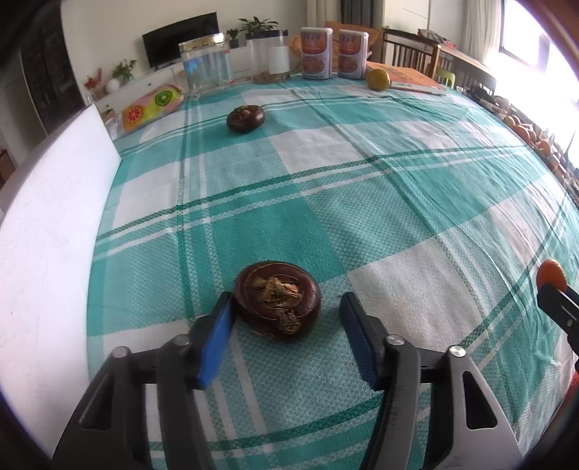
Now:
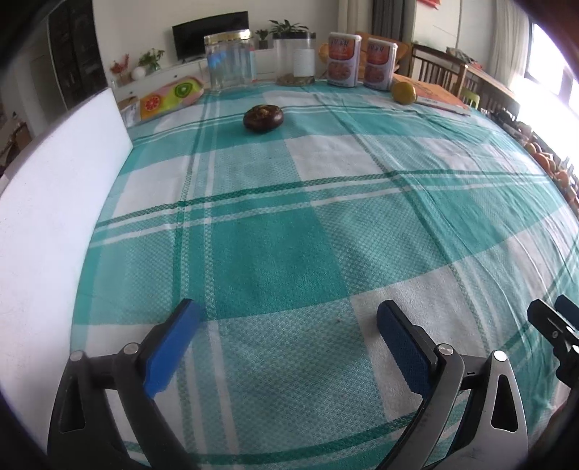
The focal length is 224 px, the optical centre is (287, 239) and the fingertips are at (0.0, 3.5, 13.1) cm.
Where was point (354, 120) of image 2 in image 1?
[332, 111]
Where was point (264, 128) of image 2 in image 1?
[248, 127]
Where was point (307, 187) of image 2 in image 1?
[295, 179]
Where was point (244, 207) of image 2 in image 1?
[240, 204]
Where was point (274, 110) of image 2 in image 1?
[255, 110]
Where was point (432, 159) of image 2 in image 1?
[410, 141]
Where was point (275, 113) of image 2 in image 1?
[257, 113]
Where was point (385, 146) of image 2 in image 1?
[364, 134]
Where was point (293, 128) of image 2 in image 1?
[275, 124]
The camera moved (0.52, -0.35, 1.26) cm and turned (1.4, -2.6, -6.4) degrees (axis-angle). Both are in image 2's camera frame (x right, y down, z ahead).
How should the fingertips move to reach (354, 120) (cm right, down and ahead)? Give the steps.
In image 1: (332, 111)
Lens distortion: too large to triangulate
Depth by eye ≈ 25.6 cm
Right of the camera ≈ 8.9 cm
Down from the camera ≈ -15.7 cm
From the fingertips = (right, down, depth) − fingertips = (8.9, -15.7, 25.6) − (0.0, 3.5, 13.1) = (8.9, -19.2, 12.5) cm
Between the fingers? no
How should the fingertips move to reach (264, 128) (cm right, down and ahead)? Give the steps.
In image 1: (248, 127)
Lens distortion: too large to triangulate
Depth by eye ≈ 22.4 cm
Right of the camera ≈ -2.4 cm
Down from the camera ≈ -12.3 cm
From the fingertips = (right, down, depth) − fingertips = (-2.4, -12.3, 22.4) − (0.0, 3.5, 13.1) = (-2.4, -15.8, 9.3) cm
Between the fingers? no
